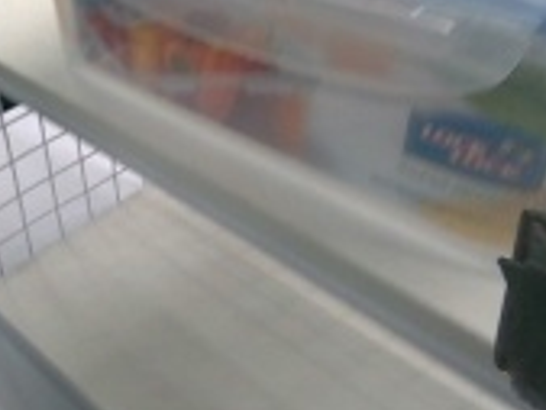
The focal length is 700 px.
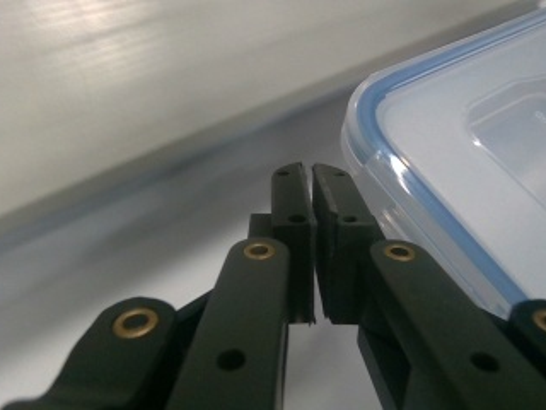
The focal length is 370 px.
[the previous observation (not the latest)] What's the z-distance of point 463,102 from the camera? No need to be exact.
From where the picture was taken, point 463,102 is about 0.16 m away.
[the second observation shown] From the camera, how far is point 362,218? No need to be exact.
The distance between the lens and point 362,218 is 0.08 m.
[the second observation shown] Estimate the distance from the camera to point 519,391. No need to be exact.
The camera sees point 519,391 at a depth of 0.05 m.
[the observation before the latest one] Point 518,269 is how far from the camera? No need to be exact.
The distance between the camera and point 518,269 comes out to 0.09 m.
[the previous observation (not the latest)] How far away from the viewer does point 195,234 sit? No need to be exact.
Point 195,234 sits 0.46 m from the camera.
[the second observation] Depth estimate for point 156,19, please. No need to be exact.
From the lens, point 156,19 is about 0.18 m away.
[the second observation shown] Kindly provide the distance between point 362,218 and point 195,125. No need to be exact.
From point 362,218 to point 195,125 it is 0.09 m.
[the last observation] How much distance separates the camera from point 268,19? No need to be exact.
Looking through the camera, point 268,19 is about 0.19 m away.
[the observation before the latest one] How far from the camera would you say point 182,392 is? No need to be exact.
The distance between the camera and point 182,392 comes out to 0.37 m.
